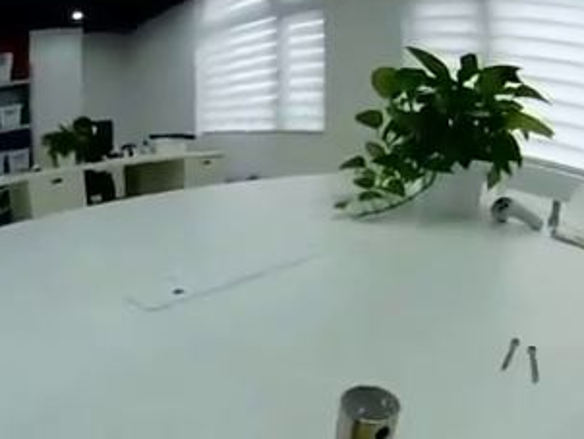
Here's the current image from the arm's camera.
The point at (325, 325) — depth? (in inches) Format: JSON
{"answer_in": 12.2}
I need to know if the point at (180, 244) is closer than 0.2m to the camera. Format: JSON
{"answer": false}
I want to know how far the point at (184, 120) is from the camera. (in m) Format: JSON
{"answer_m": 4.432}
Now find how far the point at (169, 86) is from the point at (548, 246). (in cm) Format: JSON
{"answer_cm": 462.3}
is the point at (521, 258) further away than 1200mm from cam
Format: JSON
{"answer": false}
